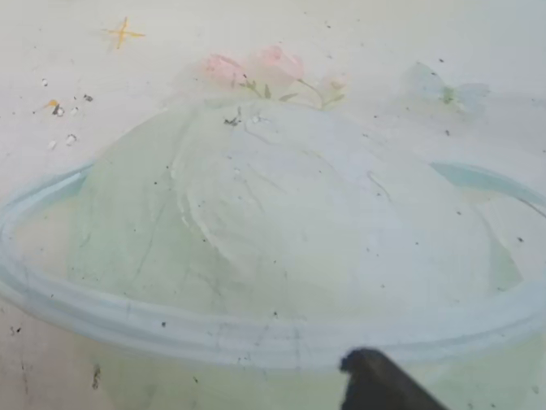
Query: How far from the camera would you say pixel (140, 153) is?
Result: Approx. 28.3 centimetres
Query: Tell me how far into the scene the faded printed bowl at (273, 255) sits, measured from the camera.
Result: Approx. 26.9 centimetres
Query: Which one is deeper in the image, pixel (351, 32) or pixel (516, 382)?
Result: Pixel (351, 32)
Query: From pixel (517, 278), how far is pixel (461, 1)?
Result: Approx. 21.4 centimetres
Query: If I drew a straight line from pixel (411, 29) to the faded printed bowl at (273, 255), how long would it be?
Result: Approx. 20.7 centimetres
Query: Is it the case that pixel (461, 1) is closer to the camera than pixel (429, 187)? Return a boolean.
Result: False
